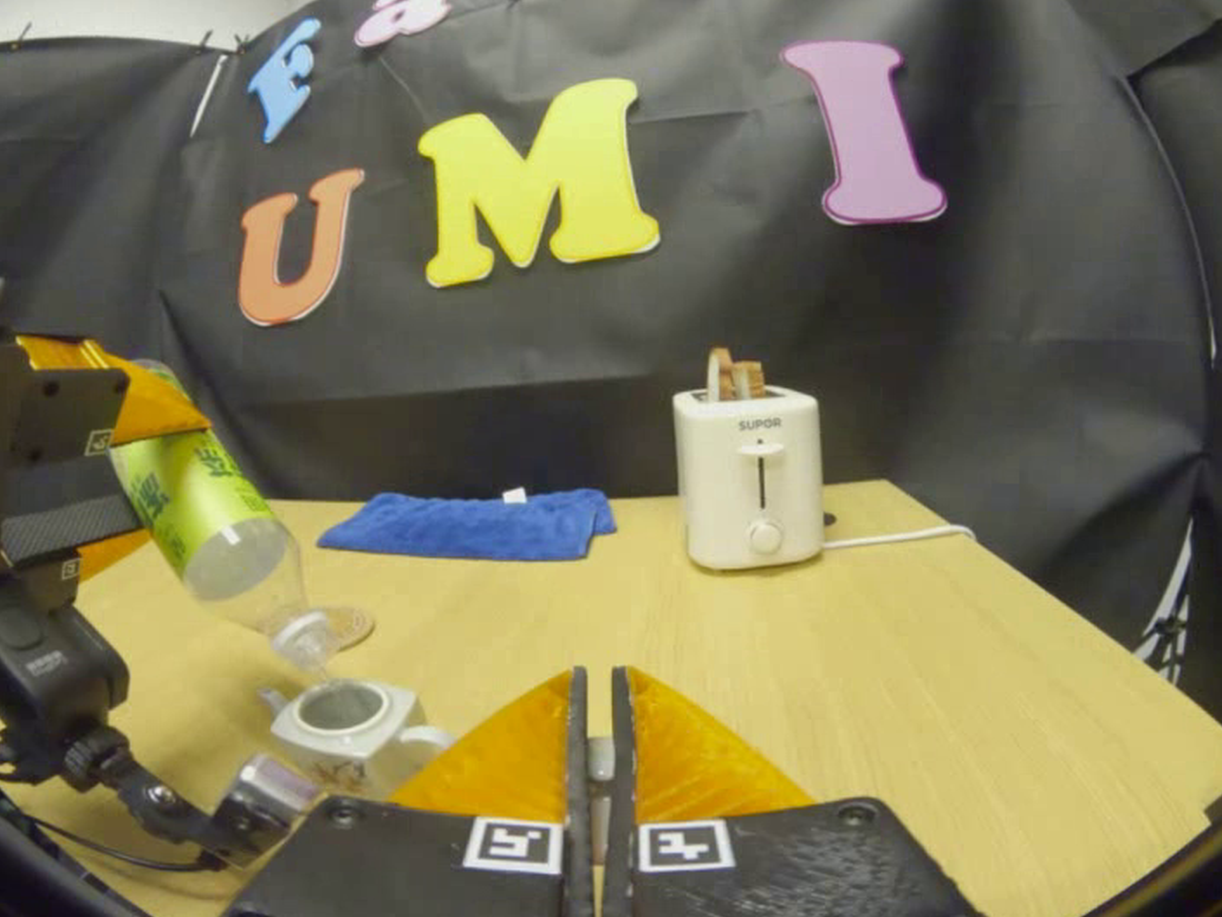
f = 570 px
Towing the white toaster and the bottle at [222, 538] away from the lens together, is the white toaster the trailing one? Answer: No
Would shifting the bottle at [222, 538] to the left, in the camera's view, reduce its clearance from the white toaster? Answer: No
A vertical line starts at the photo's centre and slides sideways. To reach a side edge without ever crossing the bottle at [222, 538], which way should it slide, left or right? Answer: Right
